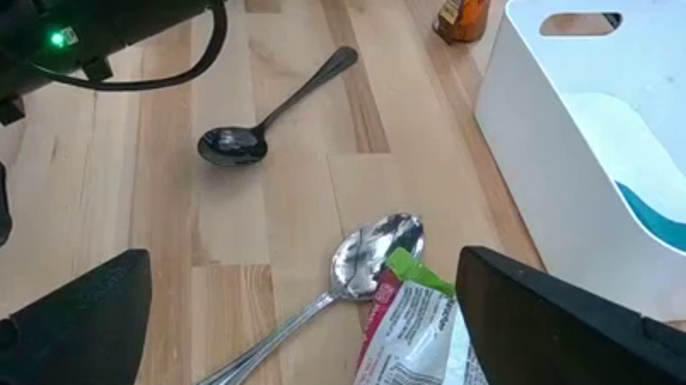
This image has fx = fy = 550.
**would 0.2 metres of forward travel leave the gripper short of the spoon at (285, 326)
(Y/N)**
N.

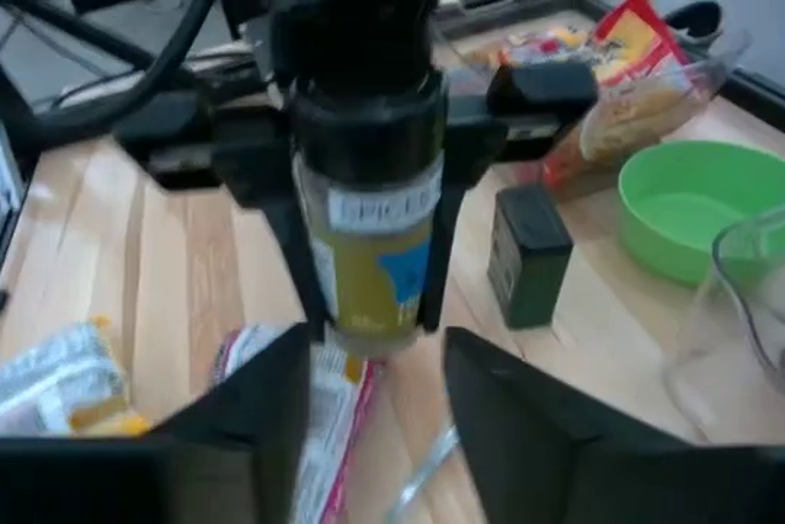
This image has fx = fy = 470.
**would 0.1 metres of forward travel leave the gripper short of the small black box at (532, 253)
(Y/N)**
Y.

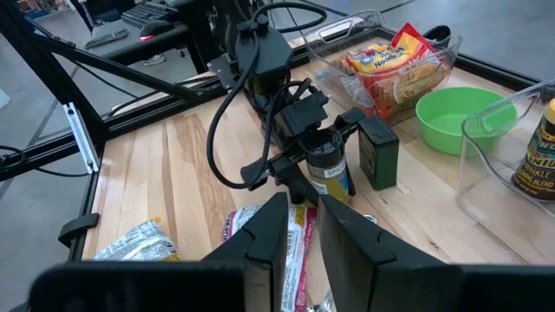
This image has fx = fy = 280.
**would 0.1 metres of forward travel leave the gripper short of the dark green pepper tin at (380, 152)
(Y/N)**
Y.

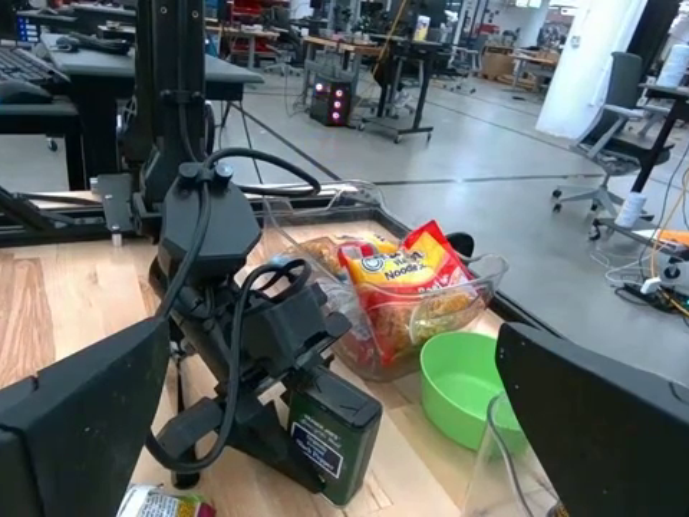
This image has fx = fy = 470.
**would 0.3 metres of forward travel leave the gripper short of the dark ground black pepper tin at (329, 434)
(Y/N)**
N.

